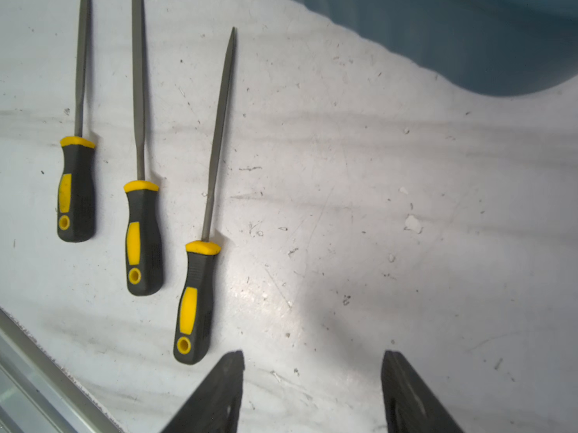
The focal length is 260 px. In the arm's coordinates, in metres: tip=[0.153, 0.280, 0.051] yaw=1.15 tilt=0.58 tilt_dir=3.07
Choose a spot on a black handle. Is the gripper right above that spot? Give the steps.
Black handle: at (77, 183)
Where the gripper would land: (333, 331)
Error right in the image ≈ -0.156 m
Error up in the image ≈ 0.073 m
Image right, in the arm's axes = (cos(yaw), sin(yaw)) = (cos(1.15), sin(1.15)) = (0.408, 0.913)
Image up, in the arm's axes = (-sin(yaw), cos(yaw)) = (-0.913, 0.408)
Move = error right × image right + error up × image up = -0.156 × (0.408, 0.913) + 0.073 × (-0.913, 0.408) = (-0.130, -0.113) m
Goal = tip + move = (0.153, 0.280) + (-0.130, -0.113) = (0.023, 0.167) m
Distance to move = √((-0.130)² + (-0.113)²) = 0.172 m
Lined up (within 0.02 m)? 0.172 ≥ 0.02, so no
